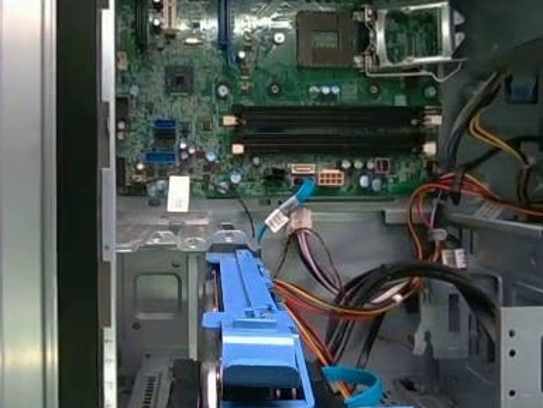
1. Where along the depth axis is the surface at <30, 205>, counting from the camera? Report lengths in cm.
roughly 41.7 cm
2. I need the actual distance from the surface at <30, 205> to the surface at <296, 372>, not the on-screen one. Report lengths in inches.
roughly 13.8 in
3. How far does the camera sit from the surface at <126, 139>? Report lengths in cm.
roughly 40.4 cm
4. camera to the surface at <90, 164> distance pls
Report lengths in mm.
roughly 253 mm
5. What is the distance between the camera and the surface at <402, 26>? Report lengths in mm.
roughly 427 mm
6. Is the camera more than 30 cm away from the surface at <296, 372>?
nope
